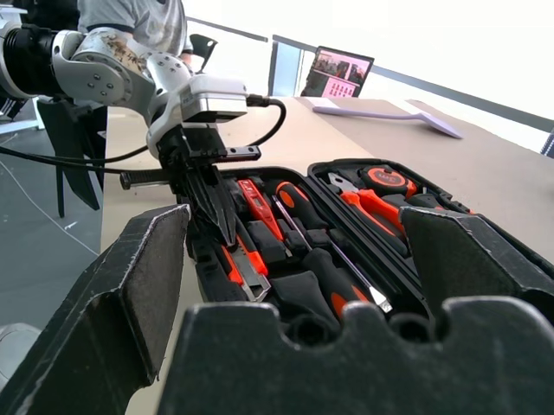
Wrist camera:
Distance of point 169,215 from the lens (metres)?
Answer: 0.087 m, roughly.
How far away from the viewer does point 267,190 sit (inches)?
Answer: It's 14.8 in away.
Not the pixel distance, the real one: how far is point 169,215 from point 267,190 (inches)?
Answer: Estimated: 11.4 in.
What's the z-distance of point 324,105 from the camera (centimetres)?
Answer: Around 78.9 cm.
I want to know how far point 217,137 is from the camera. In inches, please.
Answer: The depth is 12.0 in.
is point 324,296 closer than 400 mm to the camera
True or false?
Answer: true
